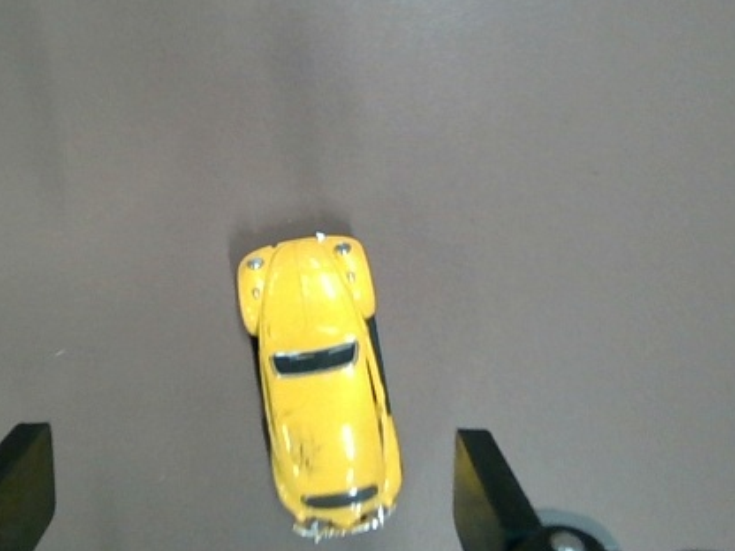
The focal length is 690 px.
**Question:** Along its longest axis, how long is the yellow beetle car located at x=306, y=292? Answer in a sentence.
**Answer:** The actual length of the yellow beetle car located at x=306, y=292 is close to 0.103 metres.

**Question:** Is the breadth of the yellow beetle car located at x=306, y=292 smaller than 0.019 metres? Return a boolean.
**Answer:** false

